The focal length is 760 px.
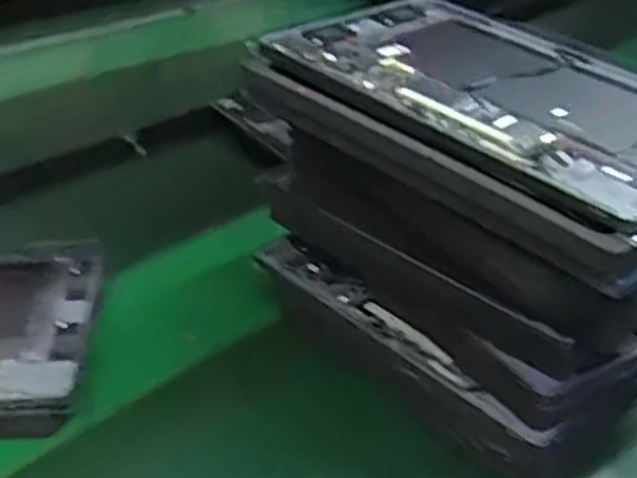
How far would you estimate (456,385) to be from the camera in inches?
18.66

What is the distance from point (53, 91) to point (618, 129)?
35.40 inches

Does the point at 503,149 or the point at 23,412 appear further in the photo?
the point at 23,412

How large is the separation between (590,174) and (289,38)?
0.685 ft

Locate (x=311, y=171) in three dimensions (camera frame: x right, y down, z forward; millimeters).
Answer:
(-4, -43, 494)

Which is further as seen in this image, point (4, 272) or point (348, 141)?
point (4, 272)

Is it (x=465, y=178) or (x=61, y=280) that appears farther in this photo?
(x=61, y=280)

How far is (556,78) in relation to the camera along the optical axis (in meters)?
0.475

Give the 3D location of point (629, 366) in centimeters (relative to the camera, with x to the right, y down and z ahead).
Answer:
(19.6, 8.0, 46.5)

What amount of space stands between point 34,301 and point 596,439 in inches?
15.80

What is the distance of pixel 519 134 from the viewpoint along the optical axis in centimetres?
41.0

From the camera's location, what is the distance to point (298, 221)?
552 mm

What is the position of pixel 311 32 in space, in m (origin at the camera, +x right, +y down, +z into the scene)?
(-0.004, -0.132, 0.497)

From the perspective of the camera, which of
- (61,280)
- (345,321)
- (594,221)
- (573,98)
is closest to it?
(594,221)

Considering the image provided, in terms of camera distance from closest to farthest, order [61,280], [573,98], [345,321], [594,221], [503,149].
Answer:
[594,221]
[503,149]
[573,98]
[345,321]
[61,280]

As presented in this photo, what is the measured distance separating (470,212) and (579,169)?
0.062m

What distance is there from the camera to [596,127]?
0.420 m

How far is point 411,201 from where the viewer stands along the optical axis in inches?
15.92

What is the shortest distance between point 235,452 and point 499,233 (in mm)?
221

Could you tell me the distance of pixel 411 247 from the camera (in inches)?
17.77

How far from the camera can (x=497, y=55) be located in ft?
1.640

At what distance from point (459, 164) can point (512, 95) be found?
9.5 cm

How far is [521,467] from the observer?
0.451 m
